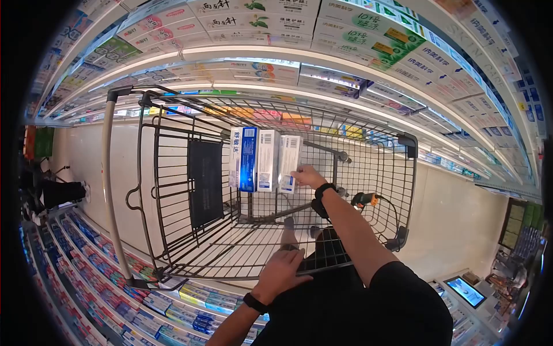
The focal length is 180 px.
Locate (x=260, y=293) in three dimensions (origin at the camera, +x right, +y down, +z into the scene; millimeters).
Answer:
(-55, 258, 337)

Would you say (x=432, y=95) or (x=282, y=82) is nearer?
(x=432, y=95)

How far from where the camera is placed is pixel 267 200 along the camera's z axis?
2.475 ft

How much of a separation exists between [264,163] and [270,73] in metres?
0.304

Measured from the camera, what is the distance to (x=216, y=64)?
419 mm

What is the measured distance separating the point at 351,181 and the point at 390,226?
688 mm

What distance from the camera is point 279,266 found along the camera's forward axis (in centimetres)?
37.8

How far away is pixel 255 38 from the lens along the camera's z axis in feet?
0.930

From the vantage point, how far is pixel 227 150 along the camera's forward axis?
625 millimetres

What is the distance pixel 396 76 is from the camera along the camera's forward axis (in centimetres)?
30.8

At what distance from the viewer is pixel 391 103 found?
1.544 feet

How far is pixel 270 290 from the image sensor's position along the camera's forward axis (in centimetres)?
34.2

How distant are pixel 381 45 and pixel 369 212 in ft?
2.152

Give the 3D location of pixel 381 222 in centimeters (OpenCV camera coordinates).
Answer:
(38.0, 17.2, 61.3)

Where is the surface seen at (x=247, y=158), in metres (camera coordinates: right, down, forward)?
(-0.130, -0.071, 0.607)

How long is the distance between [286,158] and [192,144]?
311 millimetres

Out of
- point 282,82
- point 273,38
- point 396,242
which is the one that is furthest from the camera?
point 282,82

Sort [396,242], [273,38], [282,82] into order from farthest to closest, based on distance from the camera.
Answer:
[282,82]
[396,242]
[273,38]

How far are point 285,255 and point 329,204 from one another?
0.552 feet

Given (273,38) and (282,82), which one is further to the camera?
(282,82)

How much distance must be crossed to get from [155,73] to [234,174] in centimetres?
50.4

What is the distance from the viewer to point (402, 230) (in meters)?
0.463
